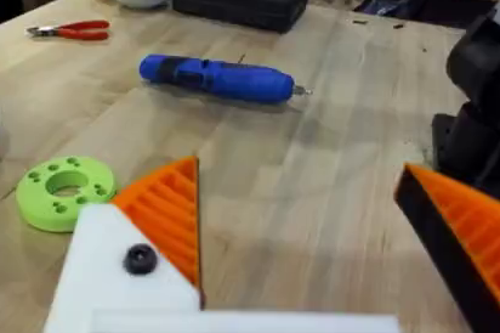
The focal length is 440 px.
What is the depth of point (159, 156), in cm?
47.7
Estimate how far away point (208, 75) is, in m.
0.567
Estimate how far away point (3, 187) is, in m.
0.424
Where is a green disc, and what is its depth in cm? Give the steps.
Pixel: (70, 181)
Endpoints: (27, 220), (98, 160)
Size in the image = √((98 − 27)² + (220 − 160)²) = 93 px
Real size ≈ 8.6 cm
Distance = focal length × real size / size in the image = 440 × 8.6 / 93 = 40.7 cm
